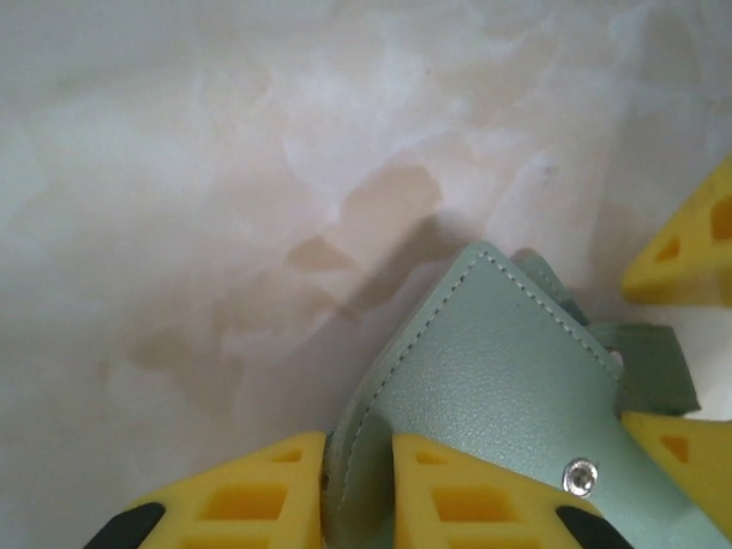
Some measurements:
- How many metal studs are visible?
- One
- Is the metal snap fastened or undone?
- The metal snap is undone, with its stud showing.
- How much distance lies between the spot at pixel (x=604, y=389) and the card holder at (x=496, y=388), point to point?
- I get 2.7 cm.
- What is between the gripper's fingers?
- A green leather-look case
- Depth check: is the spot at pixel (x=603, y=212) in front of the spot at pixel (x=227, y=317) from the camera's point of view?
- No.
